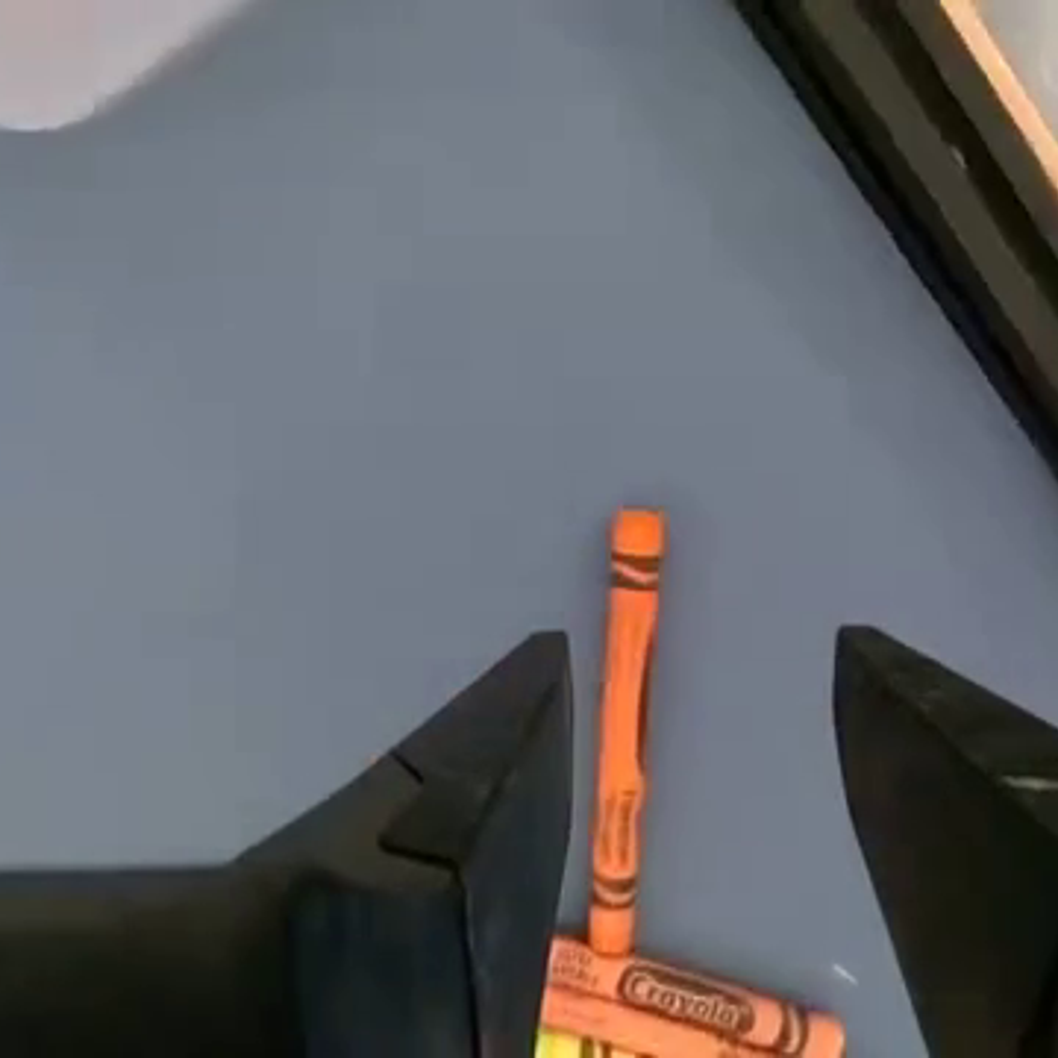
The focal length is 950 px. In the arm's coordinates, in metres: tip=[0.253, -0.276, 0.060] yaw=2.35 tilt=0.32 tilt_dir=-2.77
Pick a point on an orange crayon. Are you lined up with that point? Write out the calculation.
Orange crayon: at (621, 692)
Going straight down, the gripper lands at: (622, 597)
Gap right in the picture ≈ -0.001 m
Gap up in the picture ≈ -0.017 m
Picture right, in the arm's axes = (cos(yaw), sin(yaw)) = (cos(2.35), sin(2.35)) = (-0.703, 0.711)
Picture up, in the arm's axes = (-sin(yaw), cos(yaw)) = (-0.711, -0.703)
Move = gap right × picture right + gap up × picture up = -0.001 × (-0.703, 0.711) + (-0.017) × (-0.711, -0.703) = (0.013, 0.011) m
Target = tip + move = (0.253, -0.276) + (0.013, 0.011) = (0.266, -0.265) m
Distance to move = √(0.013² + 0.011²) = 0.017 m
Lined up (within 0.02 m)? 0.017 < 0.02, so yes
